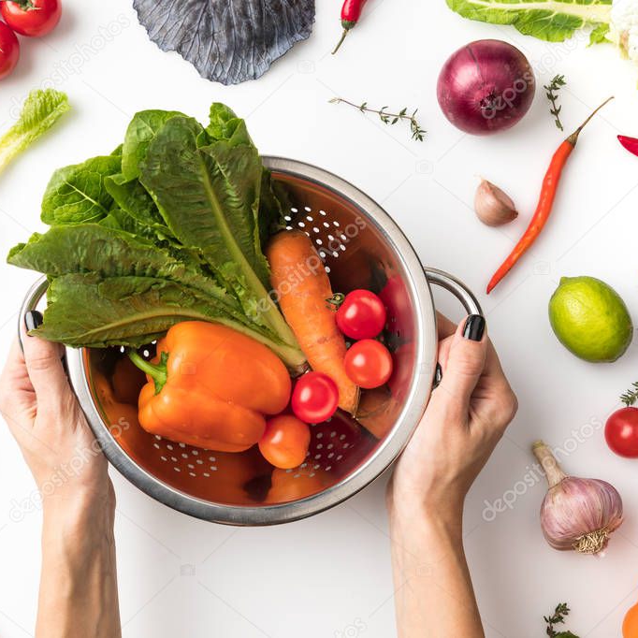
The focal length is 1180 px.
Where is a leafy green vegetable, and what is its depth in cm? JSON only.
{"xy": [160, 237], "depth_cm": 71.0}
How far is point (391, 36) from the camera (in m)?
0.811
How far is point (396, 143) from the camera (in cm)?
80.5
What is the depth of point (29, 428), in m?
0.735
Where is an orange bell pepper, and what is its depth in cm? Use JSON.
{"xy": [210, 386], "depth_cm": 71.4}
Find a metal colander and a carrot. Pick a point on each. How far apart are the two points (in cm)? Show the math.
Metal colander: pixel (332, 440), depth ≈ 76.0 cm
Carrot: pixel (310, 309), depth ≈ 74.0 cm
Gap in the image plane ≈ 8.6 cm
Depth gap = 76.0 - 74.0 = 2.0 cm
Distance = sqrt(gap in the image plane^2 + depth gap^2) = sqrt(8.6^2 + 2.0^2) = 8.8 cm
